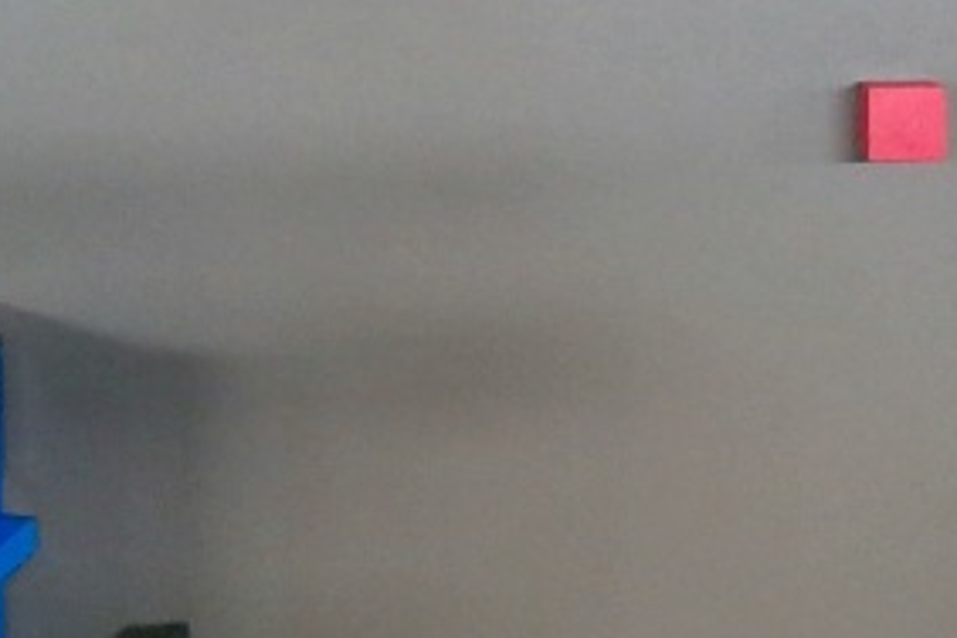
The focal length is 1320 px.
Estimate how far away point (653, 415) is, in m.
0.67
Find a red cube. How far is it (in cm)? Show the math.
Location: (901, 113)
Opposite edges: (860, 122), (945, 122)
Span in pixels = 945 - 860 = 85 px
Real span: about 3.9 cm
Distance = focal length * real span / span in pixels = 1320 * 3.9 / 85 = 60.6 cm
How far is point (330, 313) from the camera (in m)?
0.66
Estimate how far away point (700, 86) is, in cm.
64.2
